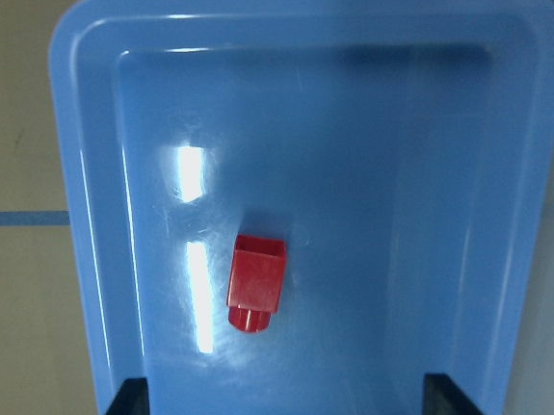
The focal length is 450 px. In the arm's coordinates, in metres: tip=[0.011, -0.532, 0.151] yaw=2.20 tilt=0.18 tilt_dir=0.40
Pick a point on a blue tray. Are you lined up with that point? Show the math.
Blue tray: pixel (371, 131)
Spot straight below the gripper: (276, 274)
Offset right in the picture ≈ 0.054 m
Offset up in the picture ≈ 0.079 m
Picture right, in the arm's axes = (cos(yaw), sin(yaw)) = (cos(2.20), sin(2.20)) = (-0.589, 0.808)
Picture up, in the arm's axes = (-sin(yaw), cos(yaw)) = (-0.808, -0.589)
Move = offset right * picture right + offset up * picture up = 0.054 * (-0.589, 0.808) + 0.079 * (-0.808, -0.589) = (-0.096, -0.003) m
Goal = tip + move = (0.011, -0.532) + (-0.096, -0.003) = (-0.085, -0.535) m
Distance to move = sqrt((-0.096)^2 + (-0.003)^2) = 0.096 m
Lined up (within 0.02 m)? 0.096 >= 0.02, so no
